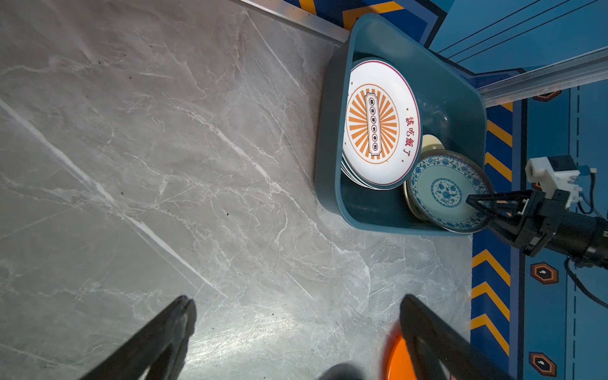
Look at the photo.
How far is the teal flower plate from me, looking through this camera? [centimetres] 39.0cm
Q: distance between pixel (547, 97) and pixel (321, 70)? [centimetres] 57.2cm
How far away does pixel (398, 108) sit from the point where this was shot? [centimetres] 34.8cm
